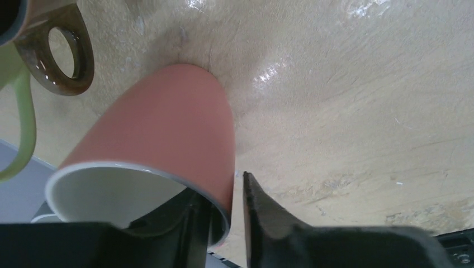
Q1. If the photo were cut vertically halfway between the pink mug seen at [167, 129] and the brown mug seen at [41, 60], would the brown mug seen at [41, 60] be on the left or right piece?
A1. left

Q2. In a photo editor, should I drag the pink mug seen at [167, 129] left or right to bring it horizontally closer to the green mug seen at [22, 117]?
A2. left

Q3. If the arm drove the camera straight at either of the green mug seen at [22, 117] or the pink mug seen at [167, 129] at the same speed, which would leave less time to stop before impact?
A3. the pink mug

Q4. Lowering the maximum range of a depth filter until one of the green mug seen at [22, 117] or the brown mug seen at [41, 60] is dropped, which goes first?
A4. the green mug

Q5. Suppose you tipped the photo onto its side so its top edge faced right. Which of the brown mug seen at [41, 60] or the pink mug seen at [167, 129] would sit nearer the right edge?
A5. the brown mug

